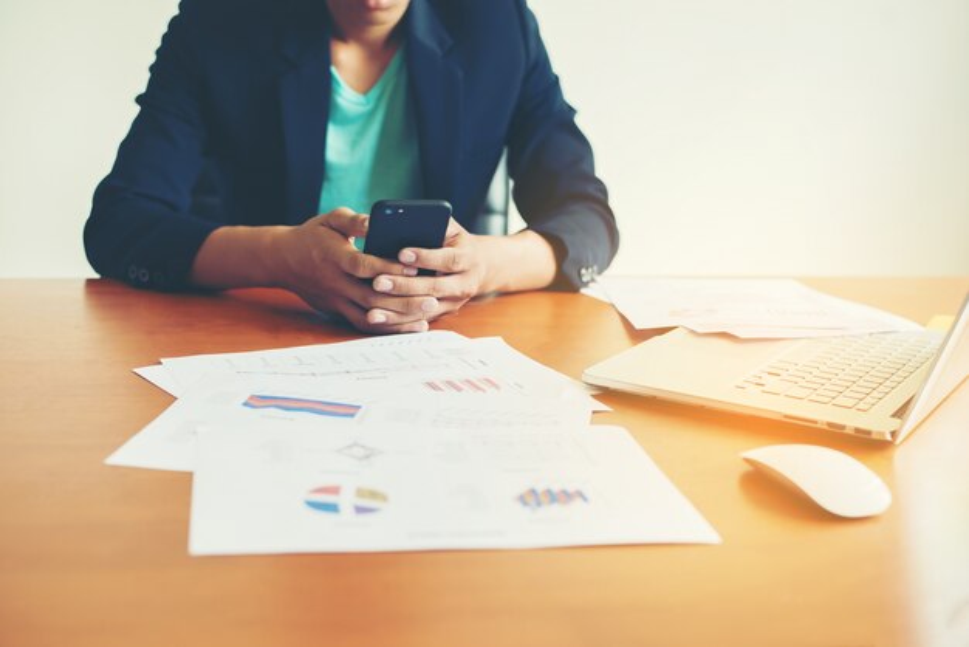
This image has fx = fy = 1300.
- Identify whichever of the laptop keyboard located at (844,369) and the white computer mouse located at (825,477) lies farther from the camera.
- The laptop keyboard.
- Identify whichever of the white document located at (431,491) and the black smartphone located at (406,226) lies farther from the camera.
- The black smartphone.
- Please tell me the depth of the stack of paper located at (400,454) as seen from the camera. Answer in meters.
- 0.763 meters.
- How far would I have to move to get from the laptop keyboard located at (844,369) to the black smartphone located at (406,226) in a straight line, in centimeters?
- 36.1 centimeters.
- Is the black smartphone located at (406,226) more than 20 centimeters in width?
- No.
